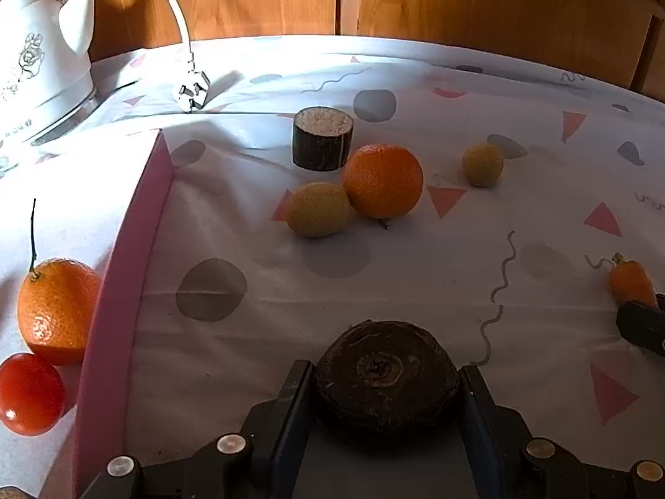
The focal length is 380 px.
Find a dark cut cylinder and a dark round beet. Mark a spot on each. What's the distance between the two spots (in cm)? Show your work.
Dark cut cylinder: pixel (324, 132), depth ≈ 19.8 cm
Dark round beet: pixel (386, 378), depth ≈ 10.6 cm
Offset in the image plane ≈ 11.2 cm
Depth offset = 19.8 - 10.6 = 9.2 cm
Straight-line distance = √(offset in the image plane² + depth offset²) = √(11.2² + 9.2²) = 14.5 cm
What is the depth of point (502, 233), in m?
0.19
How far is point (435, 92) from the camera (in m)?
0.26
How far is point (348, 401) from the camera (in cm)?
10.0
